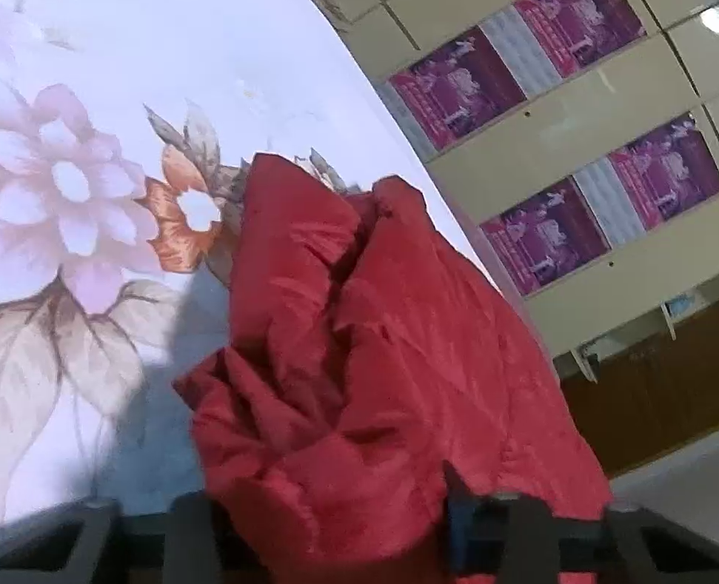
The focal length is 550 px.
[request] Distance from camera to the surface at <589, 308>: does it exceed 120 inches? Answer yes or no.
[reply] No.
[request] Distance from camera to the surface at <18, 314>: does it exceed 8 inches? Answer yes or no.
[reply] No.
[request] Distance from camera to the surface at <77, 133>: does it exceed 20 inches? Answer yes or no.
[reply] No.
